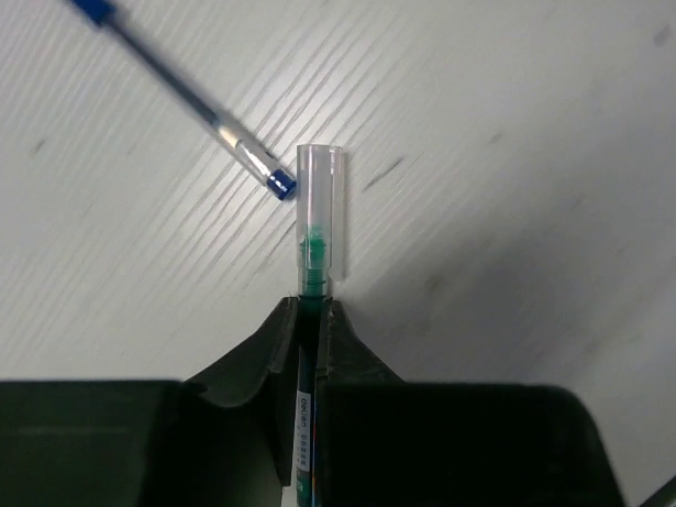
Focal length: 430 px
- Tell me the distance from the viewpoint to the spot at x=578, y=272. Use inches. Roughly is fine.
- 6 inches.
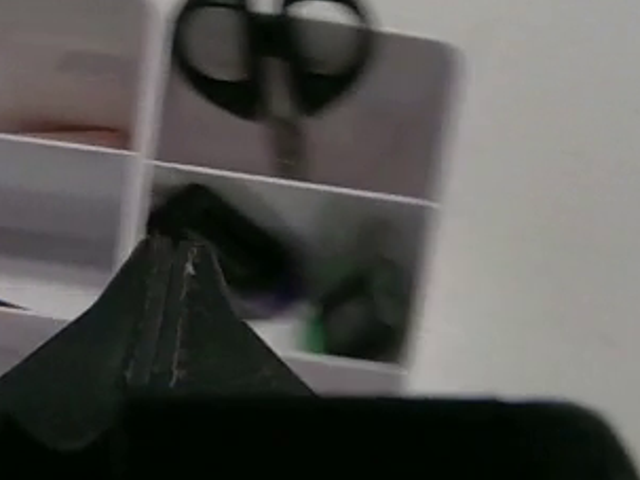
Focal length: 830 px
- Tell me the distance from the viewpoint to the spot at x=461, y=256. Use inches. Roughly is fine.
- 15 inches.
